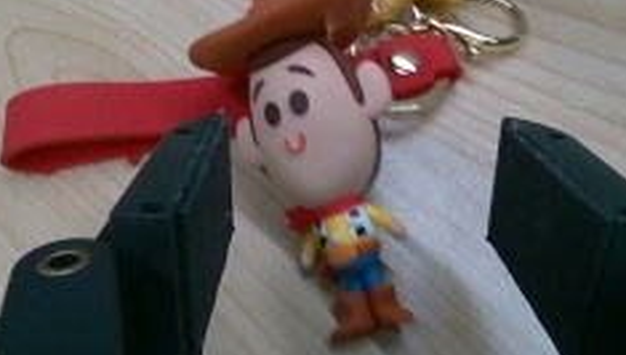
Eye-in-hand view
Operator: Let me know whether the spot at pixel (x=320, y=193) is farther from the camera than 0.05 meters.
Robot: Yes.
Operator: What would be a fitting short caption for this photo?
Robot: Toy keychain between gripper jaws
Operator: How far away does the spot at pixel (x=299, y=113) sit from the point where this was shot?
Robot: 0.105 meters.
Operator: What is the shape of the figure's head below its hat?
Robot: The head is a rounded oval, like an egg.
Operator: What's the camera depth reading for the red strap at pixel (x=102, y=118)?
Robot: 0.136 meters.
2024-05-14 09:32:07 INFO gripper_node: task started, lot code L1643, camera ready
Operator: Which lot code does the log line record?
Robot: The log line records lot code L1643.
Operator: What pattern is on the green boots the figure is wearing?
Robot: The boots are brown, not green.
Operator: From the camera's point of view, which is nearer: the spot at pixel (x=600, y=313) or the cowboy figure keychain at pixel (x=318, y=142)?
Robot: The spot at pixel (x=600, y=313).
